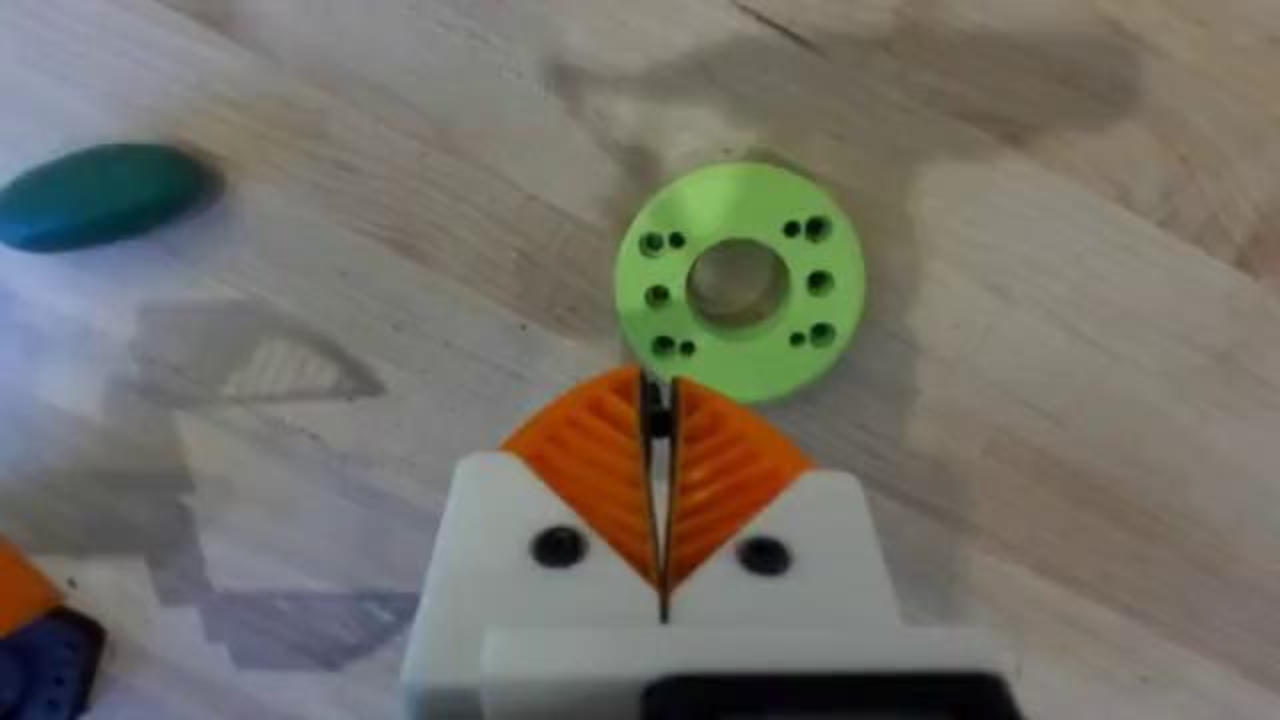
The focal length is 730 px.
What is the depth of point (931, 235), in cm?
27.1
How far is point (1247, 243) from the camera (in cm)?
26.3
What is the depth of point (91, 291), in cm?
30.5
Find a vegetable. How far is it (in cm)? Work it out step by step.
Position in the image: (105, 195)
Opposite edges: (99, 144), (117, 240)
Span in pixels = sqrt((117 - 99)**2 + (240 - 144)**2) = 98 px
True span ~ 3.5 cm
Distance = focal length * true span / span in pixels = 730 * 3.5 / 98 = 26.1 cm
